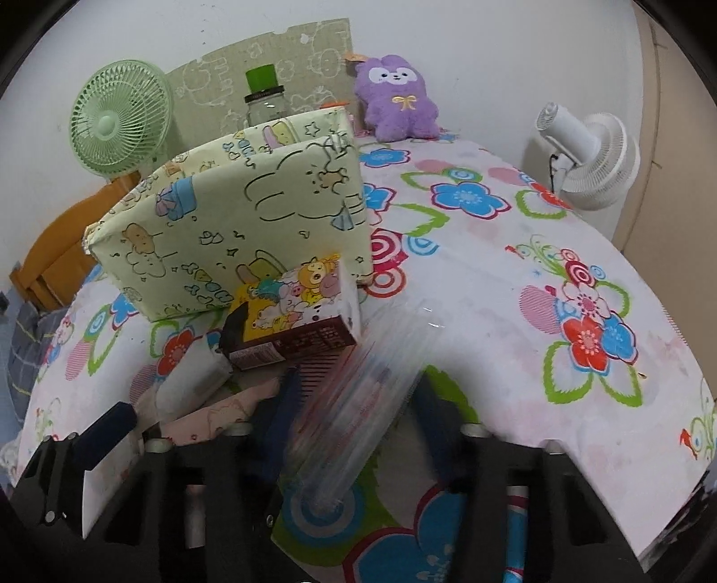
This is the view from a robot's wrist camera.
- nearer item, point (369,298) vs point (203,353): point (203,353)
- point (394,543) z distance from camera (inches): 3
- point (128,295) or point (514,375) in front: point (514,375)
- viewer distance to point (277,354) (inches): 5
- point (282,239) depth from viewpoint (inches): 6
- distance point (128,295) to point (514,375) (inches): 10
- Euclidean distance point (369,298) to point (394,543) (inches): 5
